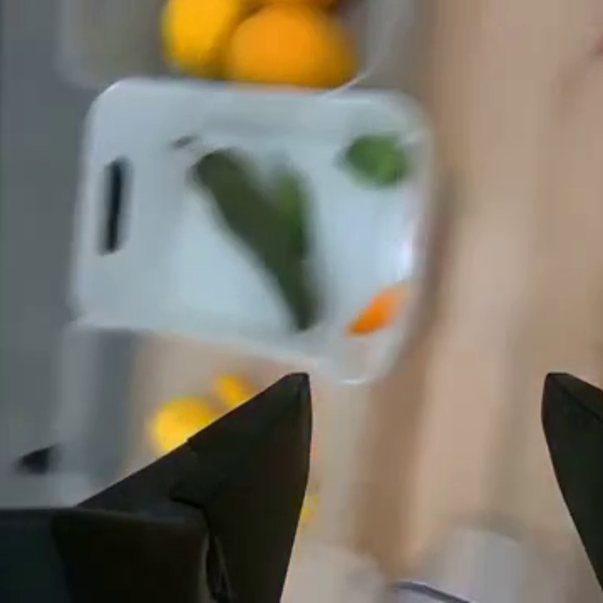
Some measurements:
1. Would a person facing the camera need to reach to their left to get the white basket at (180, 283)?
No.
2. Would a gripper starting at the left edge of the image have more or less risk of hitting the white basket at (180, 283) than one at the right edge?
More.
